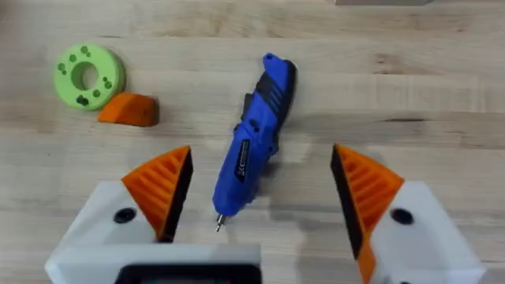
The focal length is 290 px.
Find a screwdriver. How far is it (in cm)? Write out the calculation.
Pixel: (254, 142)
Endpoints: (230, 216), (282, 59)
Size in pixels = √((282 - 230)² + (216 - 59)²) = 165 px
Real size ≈ 19.7 cm
Distance = focal length × real size / size in pixels = 290 × 19.7 / 165 = 34.6 cm
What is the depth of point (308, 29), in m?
0.37
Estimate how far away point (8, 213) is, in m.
0.40
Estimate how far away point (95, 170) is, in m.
0.39
